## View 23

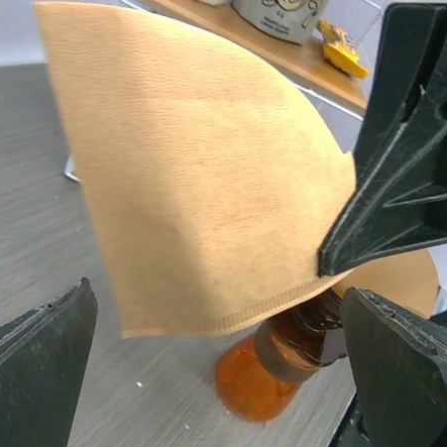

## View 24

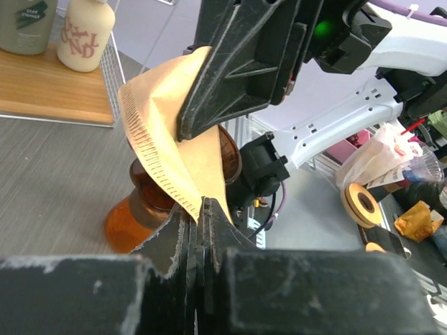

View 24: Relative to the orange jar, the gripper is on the right.
